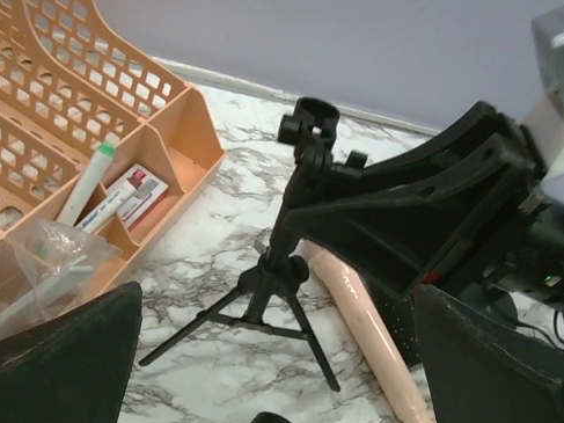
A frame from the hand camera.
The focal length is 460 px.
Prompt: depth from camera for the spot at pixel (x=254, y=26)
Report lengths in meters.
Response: The camera is 0.616 m from the spot at pixel (x=254, y=26).

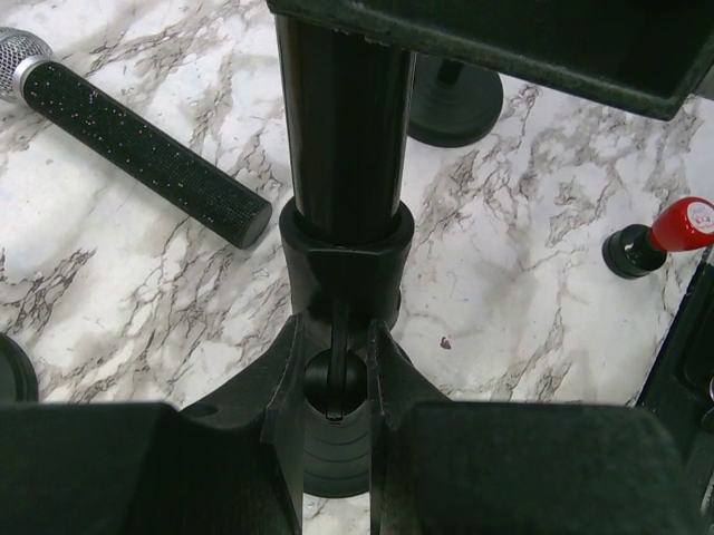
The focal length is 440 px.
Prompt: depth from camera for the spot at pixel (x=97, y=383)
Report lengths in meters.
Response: The camera is 0.276 m from the spot at pixel (x=97, y=383).

